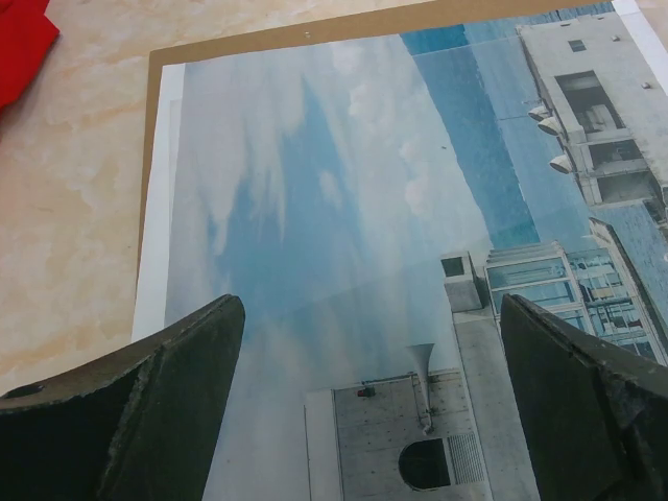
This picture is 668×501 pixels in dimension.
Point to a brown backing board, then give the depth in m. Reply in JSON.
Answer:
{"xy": [233, 44], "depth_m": 0.298}

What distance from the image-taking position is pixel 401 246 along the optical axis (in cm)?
21.0

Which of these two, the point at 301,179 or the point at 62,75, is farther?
the point at 62,75

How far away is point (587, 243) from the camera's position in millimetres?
198

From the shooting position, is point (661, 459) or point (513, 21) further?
point (513, 21)

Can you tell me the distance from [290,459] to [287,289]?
0.071 metres

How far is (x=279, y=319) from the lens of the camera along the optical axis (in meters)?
0.202

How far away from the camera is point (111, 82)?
0.296m

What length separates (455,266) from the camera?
202 mm

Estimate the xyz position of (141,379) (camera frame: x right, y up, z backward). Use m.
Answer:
(-0.036, -0.025, -0.089)

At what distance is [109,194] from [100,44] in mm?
133

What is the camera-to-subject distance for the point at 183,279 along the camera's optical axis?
0.718 feet

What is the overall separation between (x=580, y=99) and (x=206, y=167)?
8.23 inches

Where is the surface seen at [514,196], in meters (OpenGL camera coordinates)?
(0.088, 0.026, -0.214)

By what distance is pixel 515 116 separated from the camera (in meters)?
0.237

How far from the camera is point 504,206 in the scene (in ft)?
0.697

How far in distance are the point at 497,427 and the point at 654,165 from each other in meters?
0.155

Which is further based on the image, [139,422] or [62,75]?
[62,75]
